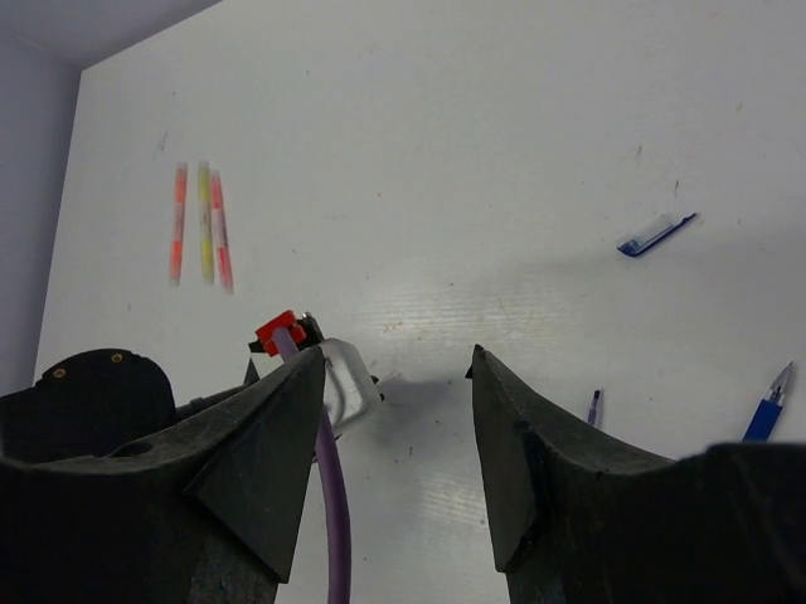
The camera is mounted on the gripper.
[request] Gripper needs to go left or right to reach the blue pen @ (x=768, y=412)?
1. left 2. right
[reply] 2. right
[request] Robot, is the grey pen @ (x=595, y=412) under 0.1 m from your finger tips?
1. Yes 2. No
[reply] 2. No
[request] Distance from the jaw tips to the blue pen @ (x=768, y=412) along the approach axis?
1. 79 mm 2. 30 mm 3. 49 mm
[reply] 3. 49 mm
